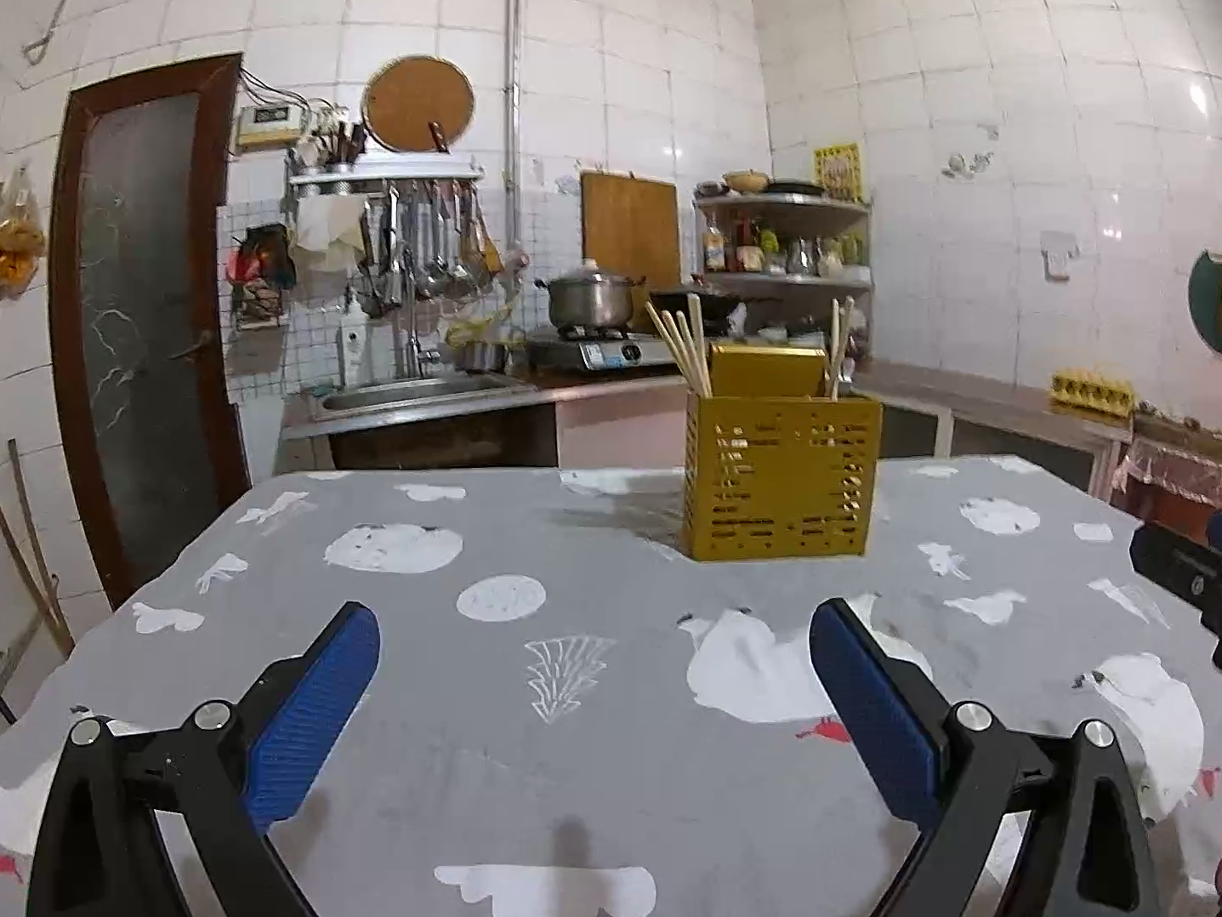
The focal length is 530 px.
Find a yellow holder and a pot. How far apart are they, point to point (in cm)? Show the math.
Yellow holder: at (777, 472), depth ~ 38.4 cm
Pot: at (583, 299), depth ~ 141.7 cm
Difference across the image ~ 48.2 cm
Depth difference = 141.7 - 38.4 = 103.3 cm
Total distance = sqrt(difference across the image**2 + depth difference**2) = sqrt(48.2**2 + 103.3**2) = 114.0 cm
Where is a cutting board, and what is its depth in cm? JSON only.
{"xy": [631, 230], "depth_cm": 183.6}
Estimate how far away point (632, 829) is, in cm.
17.4
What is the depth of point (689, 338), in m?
0.35
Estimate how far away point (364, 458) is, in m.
1.10
